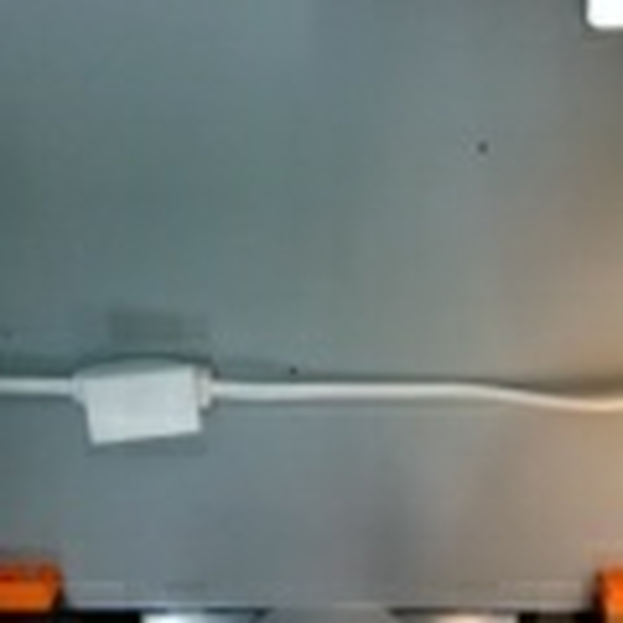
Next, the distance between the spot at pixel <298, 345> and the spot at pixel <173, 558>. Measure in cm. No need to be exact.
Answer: 13cm
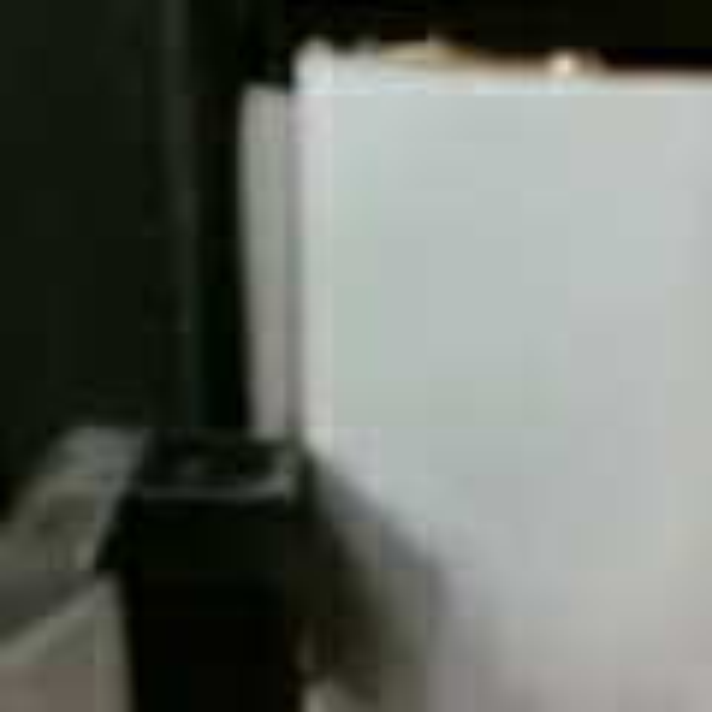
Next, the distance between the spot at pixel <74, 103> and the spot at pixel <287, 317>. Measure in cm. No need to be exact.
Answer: 3cm
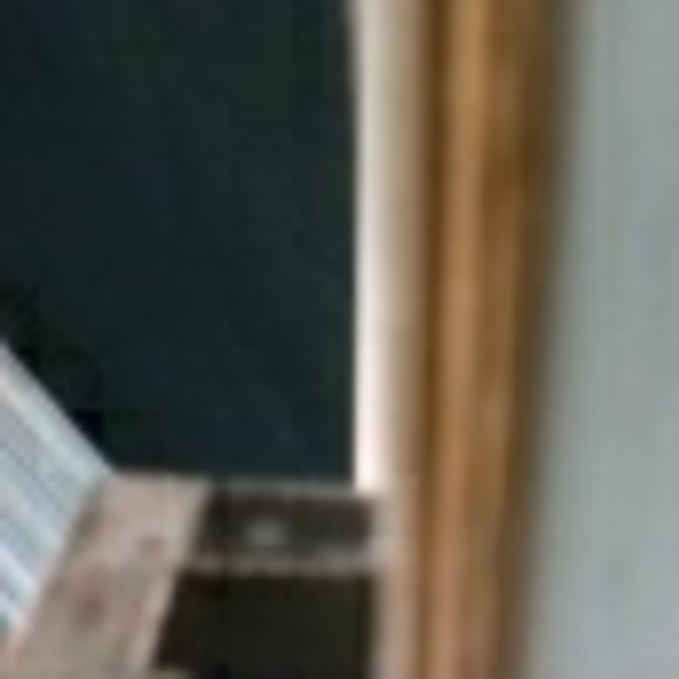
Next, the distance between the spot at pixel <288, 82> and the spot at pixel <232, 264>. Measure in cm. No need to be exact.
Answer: 10cm
